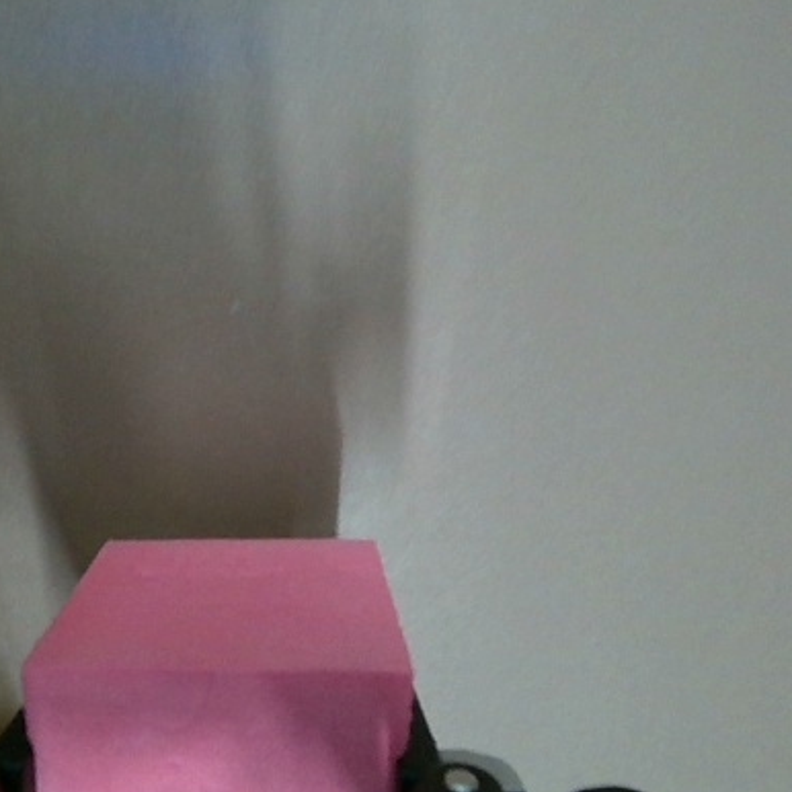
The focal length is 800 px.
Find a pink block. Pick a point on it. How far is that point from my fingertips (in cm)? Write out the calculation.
Where the fingertips would meet: at (229, 730), depth: about 16.4 cm
Pink block: at (220, 686), depth: about 11.5 cm
Forward = object depth - fingertip depth = 11.5 - 16.4 = -4.9 cm
Right of the fingertips: about 0.2 cm
Down from the fingertips: about -2.5 cm
Total distance = sqrt(forward^2 + right^2 + down^2) = sqrt((-4.9)^2 + 0.2^2 + (-2.5)^2) = 5.5 cm
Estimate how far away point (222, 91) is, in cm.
16.4
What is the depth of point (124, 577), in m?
0.15
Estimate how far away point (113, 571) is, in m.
0.15
